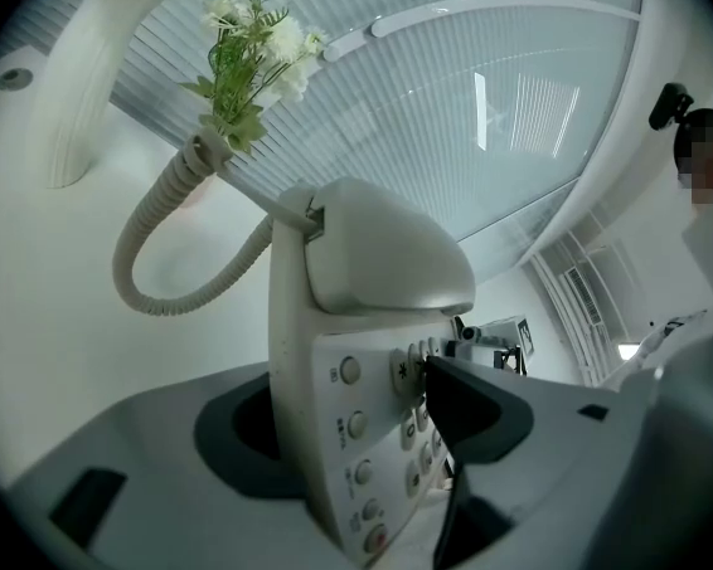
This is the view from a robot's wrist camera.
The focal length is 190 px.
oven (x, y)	can't see any oven
the spot at pixel (515, 332) depth from viewpoint	189 millimeters
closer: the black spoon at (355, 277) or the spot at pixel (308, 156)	no black spoon in view
estimated depth of the telephone at (372, 272)	53 millimeters
